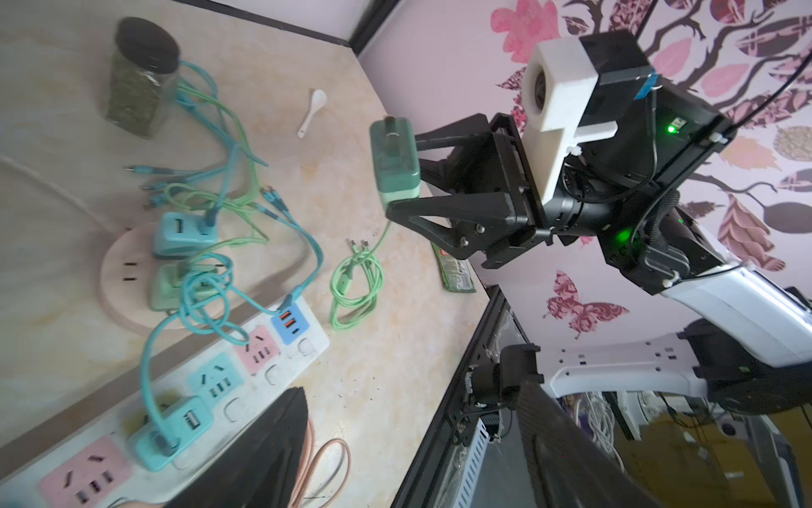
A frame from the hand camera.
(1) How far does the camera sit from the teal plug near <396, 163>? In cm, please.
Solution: By my estimate, the teal plug near <396, 163> is 16.2 cm from the camera.
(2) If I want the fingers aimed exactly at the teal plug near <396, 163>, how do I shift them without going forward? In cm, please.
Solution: The planar move that aligns the end effector with the teal plug near <396, 163> is 0.6 cm left and 5.2 cm up.
